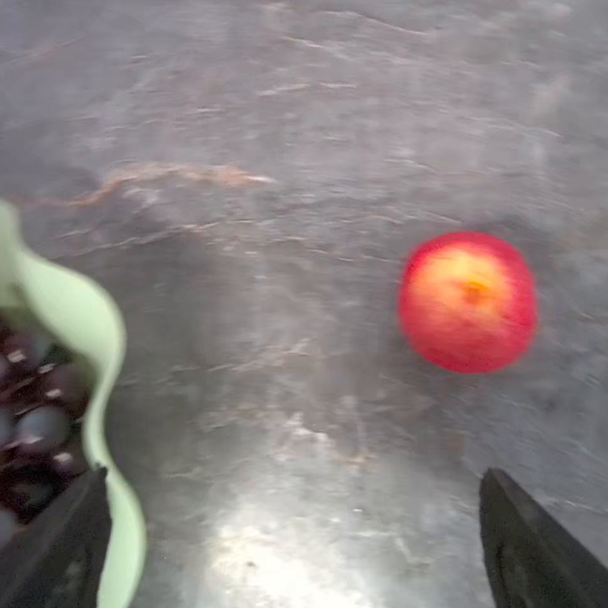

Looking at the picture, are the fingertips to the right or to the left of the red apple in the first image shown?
left
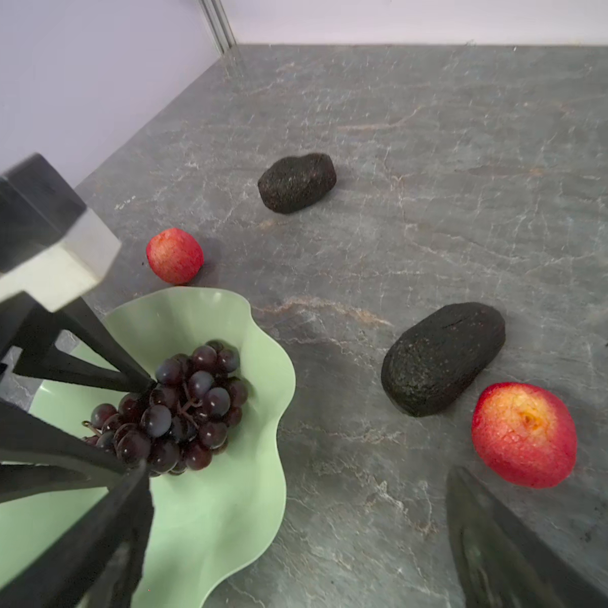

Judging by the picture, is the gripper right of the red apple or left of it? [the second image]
left
